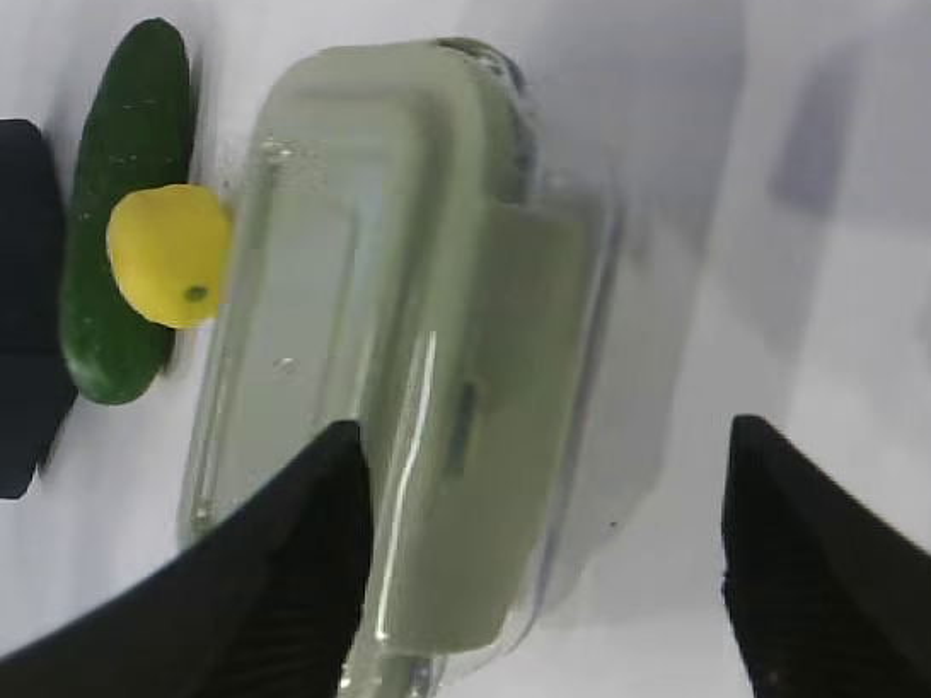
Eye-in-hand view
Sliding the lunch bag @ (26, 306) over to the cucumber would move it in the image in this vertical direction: up.
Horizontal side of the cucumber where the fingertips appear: right
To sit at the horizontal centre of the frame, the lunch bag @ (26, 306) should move right.
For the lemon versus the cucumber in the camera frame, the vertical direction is down.
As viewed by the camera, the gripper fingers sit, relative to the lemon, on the right.
